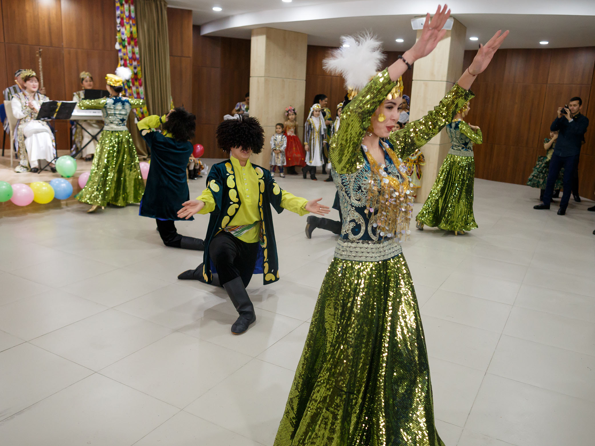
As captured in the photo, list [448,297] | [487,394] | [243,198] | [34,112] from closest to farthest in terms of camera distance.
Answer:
[487,394] → [243,198] → [448,297] → [34,112]

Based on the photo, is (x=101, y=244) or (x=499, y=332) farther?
(x=101, y=244)

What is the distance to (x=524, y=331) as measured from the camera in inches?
134

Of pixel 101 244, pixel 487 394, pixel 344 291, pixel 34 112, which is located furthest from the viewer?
pixel 34 112

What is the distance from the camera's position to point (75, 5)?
9000 millimetres

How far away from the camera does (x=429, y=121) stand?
2051 mm

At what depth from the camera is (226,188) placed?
10.6 ft

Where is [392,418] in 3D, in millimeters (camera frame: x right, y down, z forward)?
(356, 727, 1815)

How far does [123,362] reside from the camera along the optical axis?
2867 mm

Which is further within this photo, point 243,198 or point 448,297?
point 448,297

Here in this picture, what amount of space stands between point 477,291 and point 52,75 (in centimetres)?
858

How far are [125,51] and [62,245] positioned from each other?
16.0ft

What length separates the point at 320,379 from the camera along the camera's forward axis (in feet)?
5.97

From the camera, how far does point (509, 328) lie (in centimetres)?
343

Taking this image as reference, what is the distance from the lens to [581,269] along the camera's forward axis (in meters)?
4.83

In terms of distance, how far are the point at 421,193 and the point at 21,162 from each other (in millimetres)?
6090

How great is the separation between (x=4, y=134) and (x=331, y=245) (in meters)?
6.86

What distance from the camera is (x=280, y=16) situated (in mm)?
9012

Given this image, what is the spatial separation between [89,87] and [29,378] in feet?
23.3

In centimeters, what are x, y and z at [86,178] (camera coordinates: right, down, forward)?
(-279, -60, 662)

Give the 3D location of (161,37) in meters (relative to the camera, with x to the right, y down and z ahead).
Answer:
(-2.42, -3.33, 8.89)

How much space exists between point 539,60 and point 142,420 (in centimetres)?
1039

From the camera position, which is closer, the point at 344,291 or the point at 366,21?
the point at 344,291
